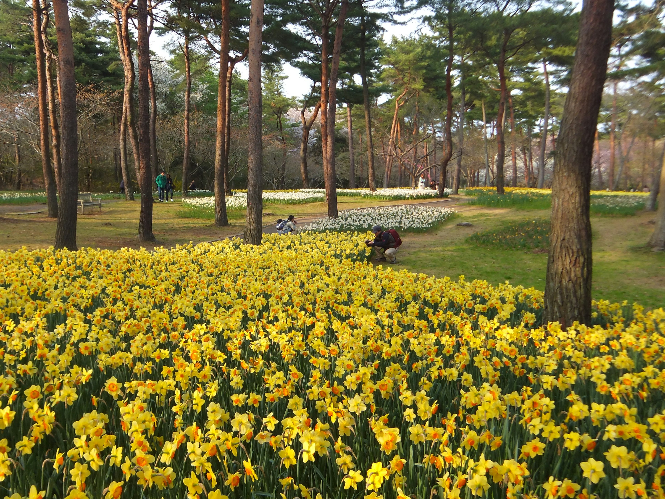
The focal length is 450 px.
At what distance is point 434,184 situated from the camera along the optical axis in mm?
33550

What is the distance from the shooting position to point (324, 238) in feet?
35.9

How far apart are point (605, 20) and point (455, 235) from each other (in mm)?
9785

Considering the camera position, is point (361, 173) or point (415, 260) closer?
point (415, 260)

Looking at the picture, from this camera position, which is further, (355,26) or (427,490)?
(355,26)

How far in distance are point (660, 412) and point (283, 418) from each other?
227 centimetres

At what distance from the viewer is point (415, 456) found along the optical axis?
2149 millimetres

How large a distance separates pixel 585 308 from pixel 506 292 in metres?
0.82

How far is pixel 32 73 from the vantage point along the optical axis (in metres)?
31.6

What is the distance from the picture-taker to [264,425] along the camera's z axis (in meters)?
2.28

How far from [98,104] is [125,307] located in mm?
28487

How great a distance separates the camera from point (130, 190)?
86.5 feet

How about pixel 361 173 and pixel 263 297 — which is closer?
pixel 263 297

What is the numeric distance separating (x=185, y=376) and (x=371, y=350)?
1404 millimetres

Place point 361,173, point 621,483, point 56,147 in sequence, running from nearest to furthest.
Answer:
point 621,483 → point 56,147 → point 361,173

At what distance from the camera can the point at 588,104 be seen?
4.95 metres

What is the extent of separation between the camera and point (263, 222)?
17472 mm

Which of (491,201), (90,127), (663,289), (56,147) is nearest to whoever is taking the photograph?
(663,289)

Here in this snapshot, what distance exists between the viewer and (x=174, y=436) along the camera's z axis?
6.21ft

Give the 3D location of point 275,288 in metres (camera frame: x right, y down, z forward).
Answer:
(-0.66, 0.45, 5.12)

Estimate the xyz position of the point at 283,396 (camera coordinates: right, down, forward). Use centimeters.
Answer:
(-28, 85, 255)

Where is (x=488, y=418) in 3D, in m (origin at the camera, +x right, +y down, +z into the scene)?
(0.81, 0.88, 2.36)

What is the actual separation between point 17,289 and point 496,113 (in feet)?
151
